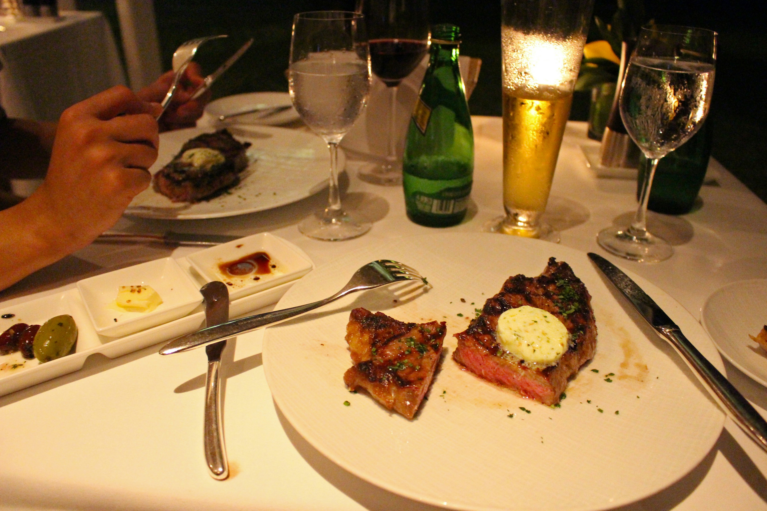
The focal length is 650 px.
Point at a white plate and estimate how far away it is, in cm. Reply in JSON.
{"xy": [260, 181], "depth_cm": 65.8}
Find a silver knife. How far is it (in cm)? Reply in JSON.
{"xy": [213, 381], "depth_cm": 39.6}
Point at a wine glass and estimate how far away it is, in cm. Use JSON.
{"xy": [661, 117], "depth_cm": 50.4}
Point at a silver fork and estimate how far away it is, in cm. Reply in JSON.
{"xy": [256, 321], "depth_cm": 41.5}
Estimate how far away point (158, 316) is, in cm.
43.7
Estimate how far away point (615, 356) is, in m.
0.415
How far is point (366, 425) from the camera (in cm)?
36.1
